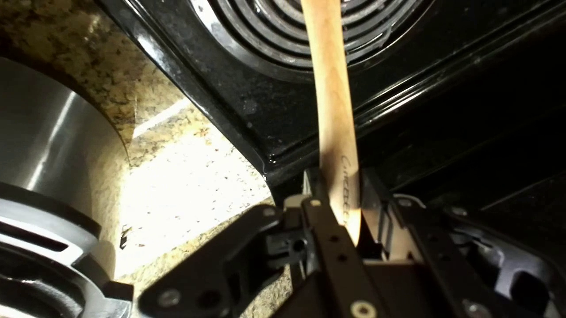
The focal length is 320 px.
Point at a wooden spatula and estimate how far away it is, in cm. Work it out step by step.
Position in the image: (319, 23)
Opposite edges: (318, 123), (353, 119)
Size in pixels = sqrt((353 - 318)**2 + (123 - 119)**2) = 35 px
Real size ~ 1.7 cm
Depth = focal length * real size / size in pixels = 320 * 1.7 / 35 = 15.5 cm
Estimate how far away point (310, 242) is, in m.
0.102
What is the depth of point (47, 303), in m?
0.197
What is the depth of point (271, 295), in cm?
41.0
